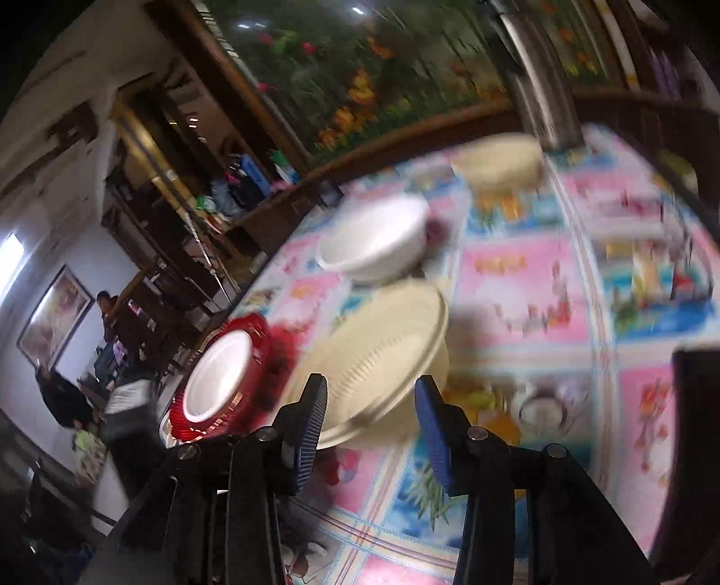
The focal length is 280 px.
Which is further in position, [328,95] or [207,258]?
[207,258]

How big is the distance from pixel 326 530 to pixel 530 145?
0.525 m

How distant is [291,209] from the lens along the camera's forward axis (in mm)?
1586

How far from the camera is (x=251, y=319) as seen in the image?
1.152 ft

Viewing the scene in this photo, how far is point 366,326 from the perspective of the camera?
0.243 metres

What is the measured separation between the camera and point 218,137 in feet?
5.718

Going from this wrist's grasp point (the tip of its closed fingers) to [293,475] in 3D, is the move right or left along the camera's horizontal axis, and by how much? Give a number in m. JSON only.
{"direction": "left", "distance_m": 0.022}

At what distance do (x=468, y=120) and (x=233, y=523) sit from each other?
1346mm

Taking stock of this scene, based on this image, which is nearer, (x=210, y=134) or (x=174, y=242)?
(x=210, y=134)

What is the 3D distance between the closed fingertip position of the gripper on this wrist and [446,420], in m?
0.050

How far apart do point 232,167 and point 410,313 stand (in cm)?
214.3

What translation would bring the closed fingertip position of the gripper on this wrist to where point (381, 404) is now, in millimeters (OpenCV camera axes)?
(6, 14, 12)

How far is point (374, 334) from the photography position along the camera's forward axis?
0.239m

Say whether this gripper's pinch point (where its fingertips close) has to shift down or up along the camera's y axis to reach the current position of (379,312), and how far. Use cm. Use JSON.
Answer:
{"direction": "up", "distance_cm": 3.4}

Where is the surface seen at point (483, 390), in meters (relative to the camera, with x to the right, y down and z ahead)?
(0.084, 0.058, 0.183)

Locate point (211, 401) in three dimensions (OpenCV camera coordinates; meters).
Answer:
(-0.201, 0.118, 0.303)

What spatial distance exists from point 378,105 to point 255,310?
48.14 inches

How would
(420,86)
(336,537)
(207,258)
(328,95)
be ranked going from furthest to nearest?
(207,258) > (328,95) > (420,86) > (336,537)

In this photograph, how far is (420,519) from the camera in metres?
0.139

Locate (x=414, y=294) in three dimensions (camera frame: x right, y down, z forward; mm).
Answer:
(36, -12, 214)

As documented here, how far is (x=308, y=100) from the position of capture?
1167 mm

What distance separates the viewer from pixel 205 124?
1695mm

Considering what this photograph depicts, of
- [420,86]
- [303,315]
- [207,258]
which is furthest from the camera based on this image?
[207,258]

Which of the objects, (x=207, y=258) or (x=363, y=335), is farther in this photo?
(x=207, y=258)

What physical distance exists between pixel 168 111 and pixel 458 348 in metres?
2.796

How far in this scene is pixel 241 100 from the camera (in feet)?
4.175

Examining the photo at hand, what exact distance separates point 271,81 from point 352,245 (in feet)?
4.877
